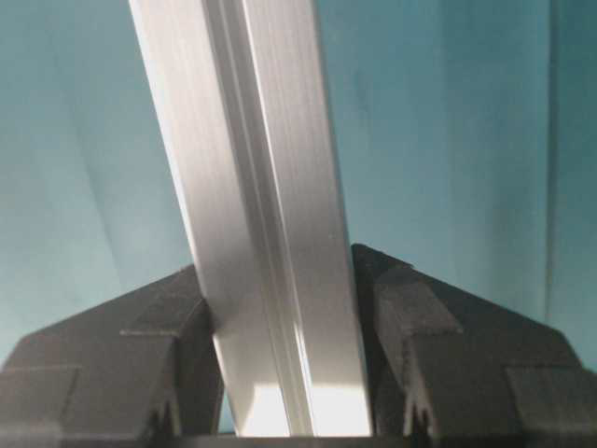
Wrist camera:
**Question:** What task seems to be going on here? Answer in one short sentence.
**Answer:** A gripper seems to be grasping or handling a long, grooved silver-grey piece.

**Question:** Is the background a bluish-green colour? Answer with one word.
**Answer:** Yes

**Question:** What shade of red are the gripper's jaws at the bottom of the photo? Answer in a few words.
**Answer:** They're black, not red.

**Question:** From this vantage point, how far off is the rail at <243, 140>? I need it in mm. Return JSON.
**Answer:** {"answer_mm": 111}

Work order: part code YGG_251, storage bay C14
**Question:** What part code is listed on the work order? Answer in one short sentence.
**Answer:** The part code listed is YGG_251.

